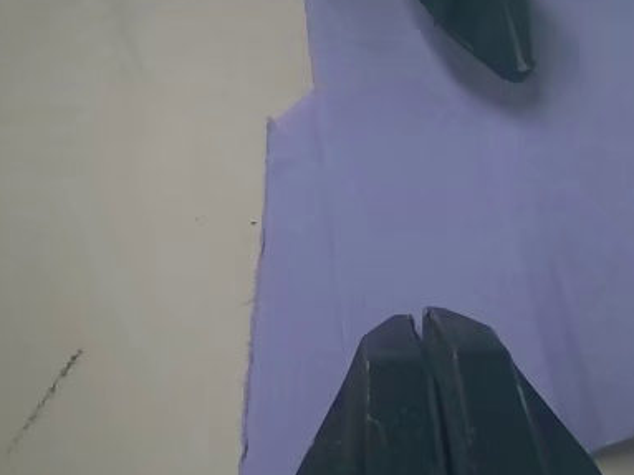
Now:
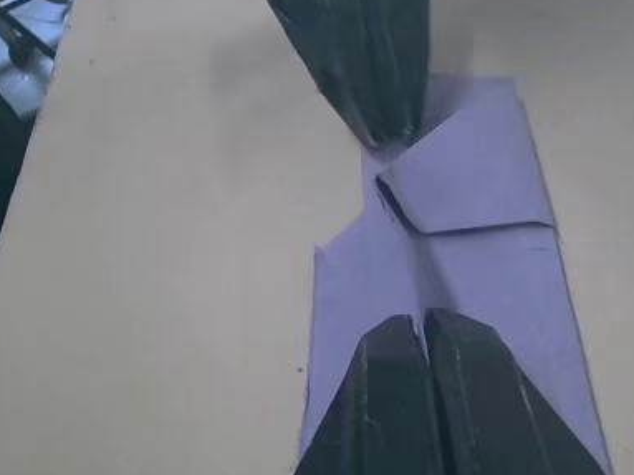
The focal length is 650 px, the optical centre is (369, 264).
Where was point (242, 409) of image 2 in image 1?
[199, 250]
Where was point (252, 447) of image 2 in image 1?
[211, 281]
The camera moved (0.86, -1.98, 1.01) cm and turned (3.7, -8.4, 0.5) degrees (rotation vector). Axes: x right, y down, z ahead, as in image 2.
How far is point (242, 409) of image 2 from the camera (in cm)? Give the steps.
Match in image 1: (199, 250)
Lens distortion: small
Corrected for the turn = (199, 250) rotated by (-3.7, 8.4, -0.5) degrees = (298, 293)
Disparity in y = 293 − 409 = -116 px
Pixels from centre = 293 − 264 = 29 px
Depth = (focal length × move down − pixels from centre × move ahead) ÷ disparity = (650 × (-1.98) − 29 × 1.01) ÷ (-116) = (-1287 − 29.29) ÷ (-116) = -1316.29 ÷ (-116) = 11.3 cm
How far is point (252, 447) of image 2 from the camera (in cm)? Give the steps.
Match in image 1: (211, 281)
Lens distortion: small
Corrected for the turn = (211, 281) rotated by (-3.7, 8.4, -0.5) degrees = (309, 323)
Disparity in y = 323 − 447 = -124 px
Pixels from centre = 323 − 264 = 59 px
Depth = (focal length × move down − pixels from centre × move ahead) ÷ disparity = (650 × (-1.98) − 59 × 1.01) ÷ (-124) = (-1287 − 59.59) ÷ (-124) = -1346.59 ÷ (-124) = 10.9 cm
